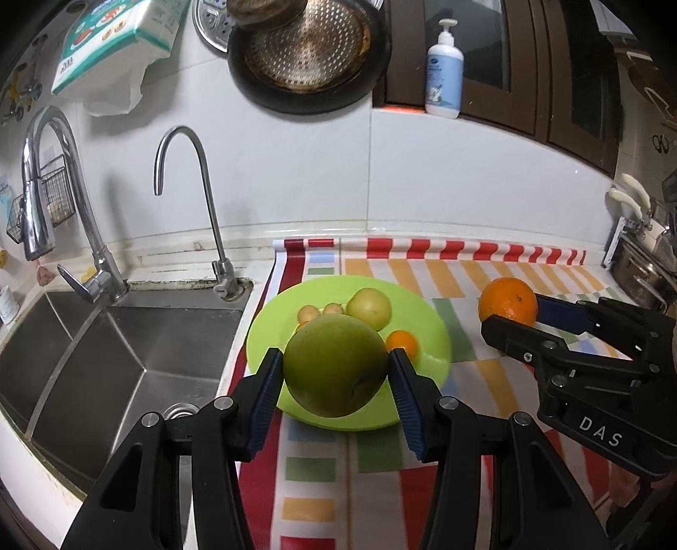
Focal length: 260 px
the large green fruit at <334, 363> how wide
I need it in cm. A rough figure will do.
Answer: I'd say 5 centimeters.
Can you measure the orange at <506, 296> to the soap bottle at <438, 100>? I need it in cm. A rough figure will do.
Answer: Roughly 36 centimeters.
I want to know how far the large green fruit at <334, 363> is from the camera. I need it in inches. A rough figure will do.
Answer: The depth is 4 inches.
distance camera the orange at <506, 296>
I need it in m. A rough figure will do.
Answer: Somewhere near 0.13 meters.
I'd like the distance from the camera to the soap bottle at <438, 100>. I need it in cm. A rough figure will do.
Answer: Maybe 31 centimeters.
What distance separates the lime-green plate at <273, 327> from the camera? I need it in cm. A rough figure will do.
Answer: Somewhere near 29 centimeters.
